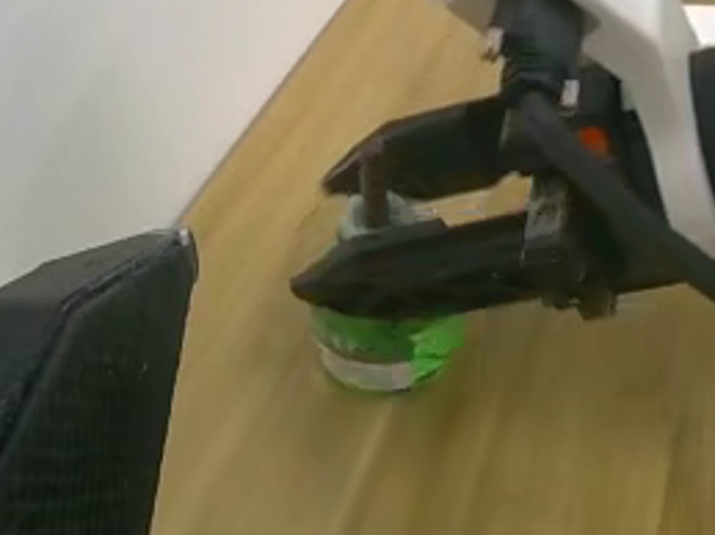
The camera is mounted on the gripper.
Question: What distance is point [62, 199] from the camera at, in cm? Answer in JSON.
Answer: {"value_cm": 30.8}

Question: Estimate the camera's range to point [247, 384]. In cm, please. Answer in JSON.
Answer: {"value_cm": 31.9}

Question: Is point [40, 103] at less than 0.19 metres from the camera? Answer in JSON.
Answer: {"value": false}

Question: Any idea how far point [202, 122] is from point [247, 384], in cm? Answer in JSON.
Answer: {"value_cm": 9.9}

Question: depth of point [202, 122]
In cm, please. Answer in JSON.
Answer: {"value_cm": 37.1}

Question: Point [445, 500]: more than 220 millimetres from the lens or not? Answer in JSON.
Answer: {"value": true}

